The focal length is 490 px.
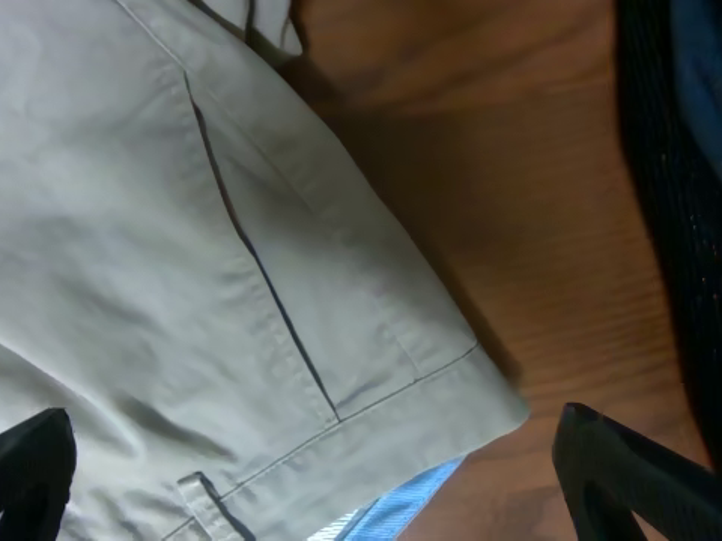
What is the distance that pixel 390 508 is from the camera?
0.22 meters

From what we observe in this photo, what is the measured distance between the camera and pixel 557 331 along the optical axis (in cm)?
23.5

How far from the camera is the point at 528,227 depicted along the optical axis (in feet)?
0.77

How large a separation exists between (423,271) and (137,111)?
0.478 ft

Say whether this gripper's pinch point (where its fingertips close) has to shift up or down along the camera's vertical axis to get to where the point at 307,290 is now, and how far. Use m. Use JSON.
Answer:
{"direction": "up", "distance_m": 0.026}

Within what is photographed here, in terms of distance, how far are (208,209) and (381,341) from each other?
0.309 feet

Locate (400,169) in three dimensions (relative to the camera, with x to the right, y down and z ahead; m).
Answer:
(0.018, -0.047, 0.231)

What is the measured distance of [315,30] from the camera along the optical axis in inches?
9.06

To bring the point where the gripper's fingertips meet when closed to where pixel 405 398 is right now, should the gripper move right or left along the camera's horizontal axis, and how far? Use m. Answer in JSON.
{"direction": "right", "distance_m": 0.028}

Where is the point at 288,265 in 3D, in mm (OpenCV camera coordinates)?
(-32, -2, 209)

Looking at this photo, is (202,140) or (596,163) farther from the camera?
(596,163)

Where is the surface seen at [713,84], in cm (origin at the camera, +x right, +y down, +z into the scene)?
(13.6, -7.2, 20.4)

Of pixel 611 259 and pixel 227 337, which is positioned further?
pixel 611 259

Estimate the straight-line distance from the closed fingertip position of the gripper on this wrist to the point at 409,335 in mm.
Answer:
114

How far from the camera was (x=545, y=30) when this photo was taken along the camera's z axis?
0.788 ft

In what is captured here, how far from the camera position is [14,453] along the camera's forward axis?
7.2 cm

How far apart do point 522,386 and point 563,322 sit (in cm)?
3.5

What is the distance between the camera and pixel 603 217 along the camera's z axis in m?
0.24

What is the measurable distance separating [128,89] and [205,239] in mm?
78

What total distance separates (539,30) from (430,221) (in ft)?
0.35

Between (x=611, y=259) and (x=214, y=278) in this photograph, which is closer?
(x=214, y=278)

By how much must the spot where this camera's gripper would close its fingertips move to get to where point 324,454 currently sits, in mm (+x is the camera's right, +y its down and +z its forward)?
(-6, 44, 112)

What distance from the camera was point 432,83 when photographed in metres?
0.23

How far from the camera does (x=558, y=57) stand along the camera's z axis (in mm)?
240

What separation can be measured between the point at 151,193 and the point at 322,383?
0.372ft
